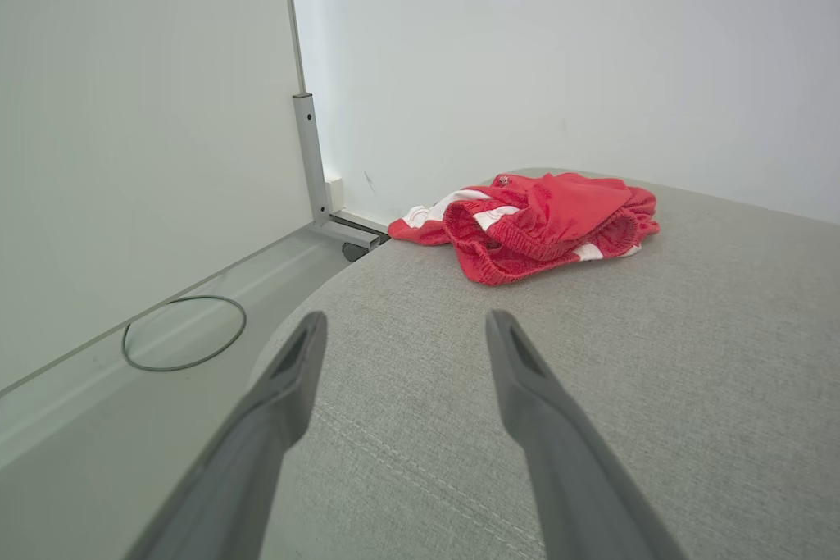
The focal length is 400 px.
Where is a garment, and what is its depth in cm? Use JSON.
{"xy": [526, 224], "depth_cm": 28.4}
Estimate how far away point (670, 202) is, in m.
0.414
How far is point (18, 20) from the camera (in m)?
0.470
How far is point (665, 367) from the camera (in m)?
0.239
